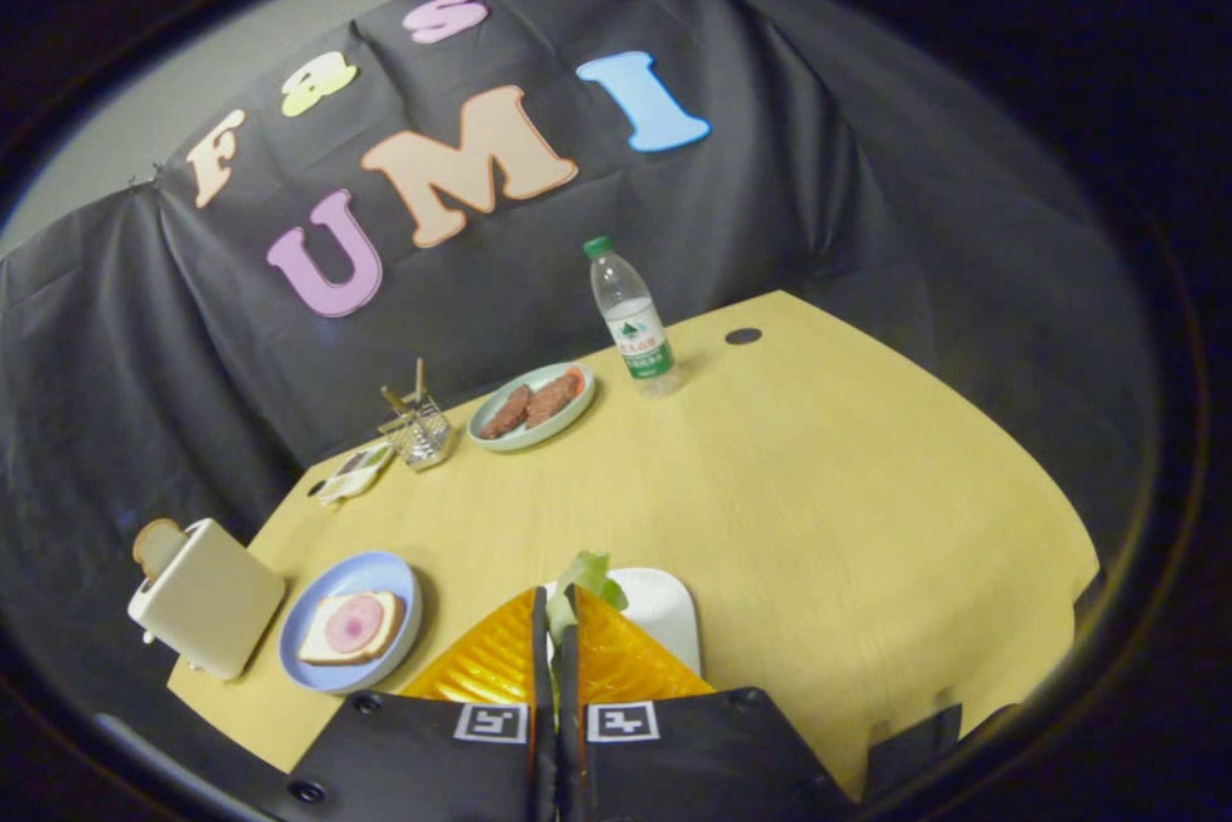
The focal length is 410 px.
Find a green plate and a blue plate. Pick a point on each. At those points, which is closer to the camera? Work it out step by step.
Green plate: at (572, 411), depth: about 55.6 cm
Blue plate: at (312, 614), depth: about 37.9 cm
Comparison: 37.9 < 55.6
Closer to the camera: blue plate
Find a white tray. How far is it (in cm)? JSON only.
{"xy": [663, 609], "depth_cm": 25.8}
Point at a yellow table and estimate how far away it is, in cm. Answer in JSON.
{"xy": [816, 494], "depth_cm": 29.1}
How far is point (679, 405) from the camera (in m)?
0.50
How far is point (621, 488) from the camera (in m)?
0.41
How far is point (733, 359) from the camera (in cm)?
53.9
